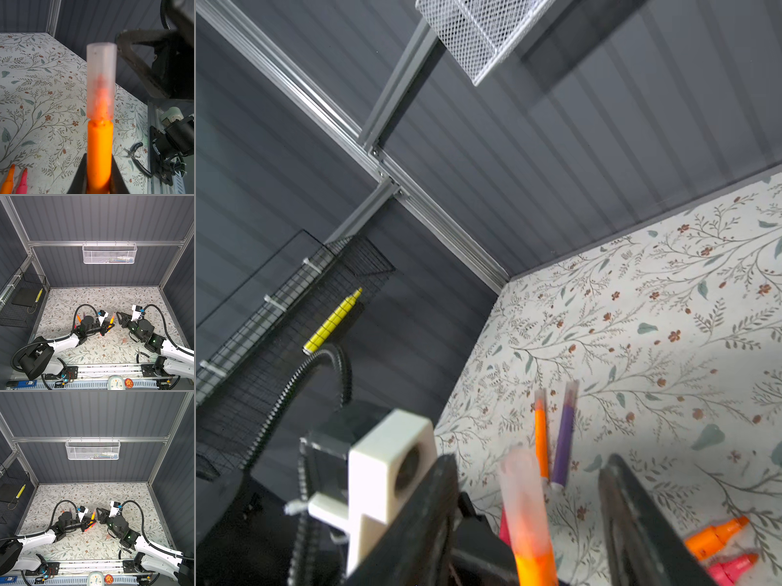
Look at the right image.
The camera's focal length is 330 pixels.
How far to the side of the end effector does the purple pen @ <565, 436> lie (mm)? With respect to the gripper tips, the lateral displacement of the purple pen @ <565, 436> is 49 millimeters to the right.
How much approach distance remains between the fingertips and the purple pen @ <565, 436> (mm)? The approach-axis offset between the TCP and the purple pen @ <565, 436> is 237 millimeters.
